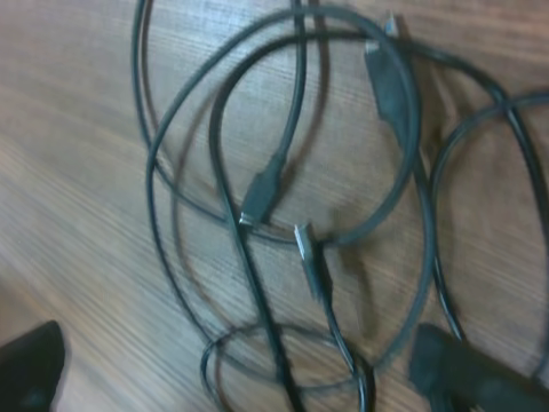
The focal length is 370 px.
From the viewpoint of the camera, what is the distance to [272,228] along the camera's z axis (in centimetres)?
17.6

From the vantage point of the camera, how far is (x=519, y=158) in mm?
128

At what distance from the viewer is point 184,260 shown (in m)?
0.205

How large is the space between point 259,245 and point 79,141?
0.478ft

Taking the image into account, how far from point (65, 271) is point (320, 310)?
7.83 inches

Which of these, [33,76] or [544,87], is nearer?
[544,87]

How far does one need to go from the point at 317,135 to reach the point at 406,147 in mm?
37

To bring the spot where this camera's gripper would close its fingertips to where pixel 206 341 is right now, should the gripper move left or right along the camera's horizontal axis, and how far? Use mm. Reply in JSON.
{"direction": "left", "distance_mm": 30}

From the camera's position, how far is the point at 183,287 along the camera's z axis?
0.208 m

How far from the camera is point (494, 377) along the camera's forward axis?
0.070m

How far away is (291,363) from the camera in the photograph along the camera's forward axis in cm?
18.1

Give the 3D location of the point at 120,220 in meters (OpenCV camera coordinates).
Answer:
(-0.097, 0.009, 0.226)

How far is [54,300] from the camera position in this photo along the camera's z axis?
10.89 inches

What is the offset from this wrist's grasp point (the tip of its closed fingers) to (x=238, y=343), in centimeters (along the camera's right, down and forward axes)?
(-1.1, 3.8, 10.1)

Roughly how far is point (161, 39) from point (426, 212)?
0.154 m

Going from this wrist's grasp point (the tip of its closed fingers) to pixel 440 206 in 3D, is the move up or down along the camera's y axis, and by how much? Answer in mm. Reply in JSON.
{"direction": "up", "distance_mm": 34}

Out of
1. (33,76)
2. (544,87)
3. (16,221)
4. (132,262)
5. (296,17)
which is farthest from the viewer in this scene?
(16,221)

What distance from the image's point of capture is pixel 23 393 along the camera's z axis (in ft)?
0.240

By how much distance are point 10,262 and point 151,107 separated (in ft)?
0.709

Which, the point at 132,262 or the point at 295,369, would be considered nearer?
the point at 295,369

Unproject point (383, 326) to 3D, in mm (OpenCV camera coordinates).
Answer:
(45, 50, 158)

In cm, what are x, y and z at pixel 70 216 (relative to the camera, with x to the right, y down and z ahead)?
(-14.4, 0.8, 25.0)

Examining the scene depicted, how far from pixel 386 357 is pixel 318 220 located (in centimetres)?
6.4

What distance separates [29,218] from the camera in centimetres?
27.7

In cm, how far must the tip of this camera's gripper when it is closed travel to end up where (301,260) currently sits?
8.0

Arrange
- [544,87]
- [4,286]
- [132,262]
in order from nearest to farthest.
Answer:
[544,87], [132,262], [4,286]

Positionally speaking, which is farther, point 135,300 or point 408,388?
point 135,300
